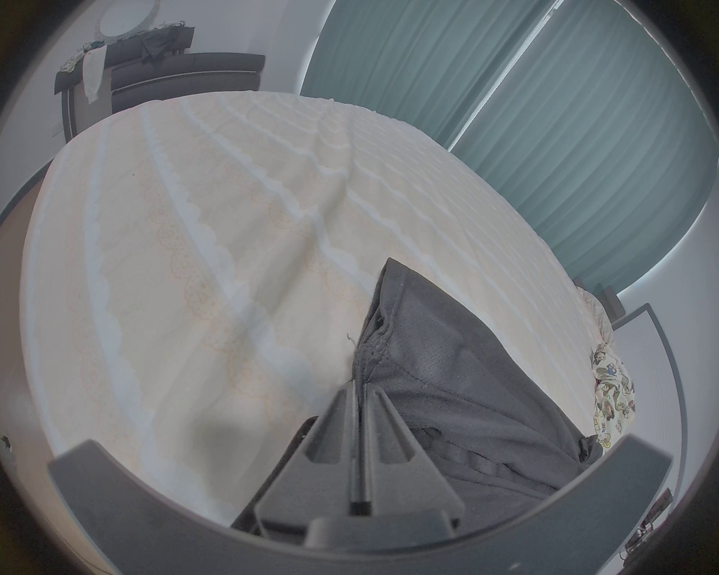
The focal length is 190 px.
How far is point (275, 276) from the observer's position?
0.374 ft

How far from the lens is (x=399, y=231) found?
19.6 centimetres

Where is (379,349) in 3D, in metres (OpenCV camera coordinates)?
(0.013, 0.037, 0.112)

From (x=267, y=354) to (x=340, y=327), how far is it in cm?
4.4

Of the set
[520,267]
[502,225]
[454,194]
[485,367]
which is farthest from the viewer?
[502,225]

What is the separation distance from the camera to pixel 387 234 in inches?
7.23

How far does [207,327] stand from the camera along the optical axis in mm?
83

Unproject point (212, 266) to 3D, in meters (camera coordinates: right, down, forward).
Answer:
(-0.088, -0.013, 0.099)

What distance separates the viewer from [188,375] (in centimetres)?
6.9

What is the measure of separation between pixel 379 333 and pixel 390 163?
32.5 centimetres

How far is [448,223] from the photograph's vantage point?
0.868 feet

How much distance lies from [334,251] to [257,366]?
9.5cm

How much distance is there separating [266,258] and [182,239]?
6.0cm

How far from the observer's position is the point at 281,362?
0.091 m

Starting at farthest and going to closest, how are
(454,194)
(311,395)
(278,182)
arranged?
1. (454,194)
2. (278,182)
3. (311,395)

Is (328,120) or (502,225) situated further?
(502,225)

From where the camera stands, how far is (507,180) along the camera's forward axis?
1026mm

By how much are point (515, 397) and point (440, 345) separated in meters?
0.110

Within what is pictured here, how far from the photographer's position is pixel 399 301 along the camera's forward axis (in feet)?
0.445

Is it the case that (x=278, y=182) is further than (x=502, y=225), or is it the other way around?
(x=502, y=225)

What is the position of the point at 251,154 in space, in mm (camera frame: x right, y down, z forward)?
(-120, -149, 174)

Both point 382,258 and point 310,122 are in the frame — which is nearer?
point 382,258

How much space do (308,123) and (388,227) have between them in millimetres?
299
